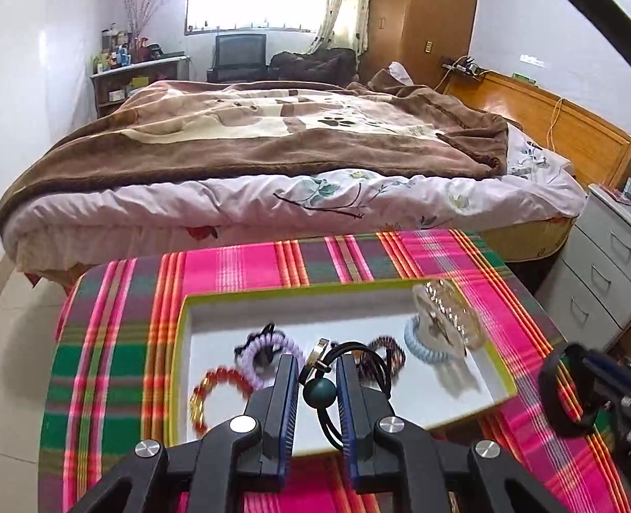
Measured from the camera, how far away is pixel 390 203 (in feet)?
2.235

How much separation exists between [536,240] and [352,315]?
0.909 metres

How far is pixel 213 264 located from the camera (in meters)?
0.361

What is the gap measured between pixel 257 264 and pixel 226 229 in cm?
30.3

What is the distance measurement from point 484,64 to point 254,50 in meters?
1.784

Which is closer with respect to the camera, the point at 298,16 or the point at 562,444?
the point at 562,444

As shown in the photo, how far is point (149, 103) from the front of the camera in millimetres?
921

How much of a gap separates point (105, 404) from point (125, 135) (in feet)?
2.488

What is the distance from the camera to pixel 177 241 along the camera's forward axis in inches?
24.63

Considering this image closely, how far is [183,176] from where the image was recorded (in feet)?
2.082

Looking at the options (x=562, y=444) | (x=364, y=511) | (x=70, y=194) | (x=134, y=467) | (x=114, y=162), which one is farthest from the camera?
(x=114, y=162)

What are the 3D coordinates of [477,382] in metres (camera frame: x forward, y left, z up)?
(0.257, -0.157, -0.119)

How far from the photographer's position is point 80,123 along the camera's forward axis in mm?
1612

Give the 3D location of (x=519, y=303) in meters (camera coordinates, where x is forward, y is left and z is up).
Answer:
(0.356, -0.275, -0.058)

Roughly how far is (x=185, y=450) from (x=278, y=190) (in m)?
0.601

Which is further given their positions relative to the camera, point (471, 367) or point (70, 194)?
point (70, 194)

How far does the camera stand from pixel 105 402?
0.207 m

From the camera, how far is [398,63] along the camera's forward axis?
1826 millimetres

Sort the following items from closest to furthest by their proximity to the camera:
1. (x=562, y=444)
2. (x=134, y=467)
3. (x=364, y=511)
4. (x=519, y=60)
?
1. (x=134, y=467)
2. (x=364, y=511)
3. (x=562, y=444)
4. (x=519, y=60)

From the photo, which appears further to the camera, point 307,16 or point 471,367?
point 307,16

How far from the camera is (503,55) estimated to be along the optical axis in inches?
57.21

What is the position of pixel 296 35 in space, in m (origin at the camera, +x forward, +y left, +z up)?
(2.256, 0.167, 1.948)

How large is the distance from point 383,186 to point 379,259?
1.131 ft
